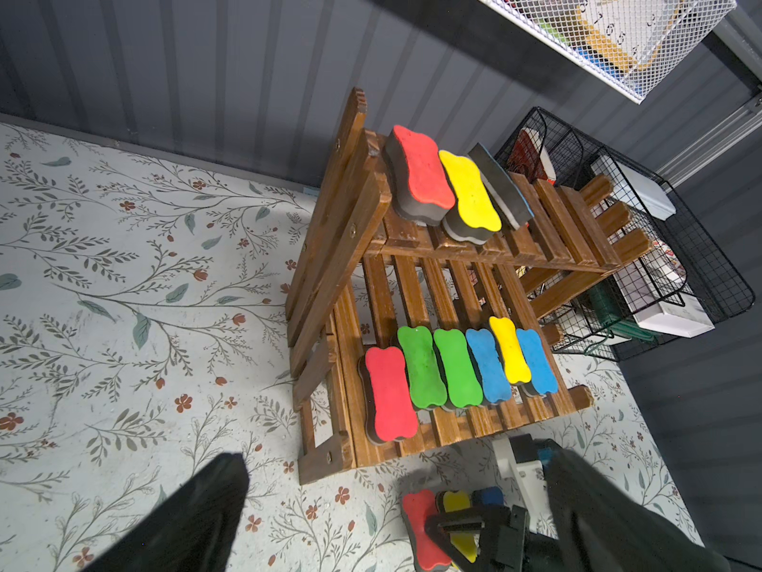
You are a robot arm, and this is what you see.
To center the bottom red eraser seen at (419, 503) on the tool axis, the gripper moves 3.1 cm to the right and 28.1 cm down.
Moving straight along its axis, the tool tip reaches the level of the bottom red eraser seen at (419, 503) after 15.8 cm.
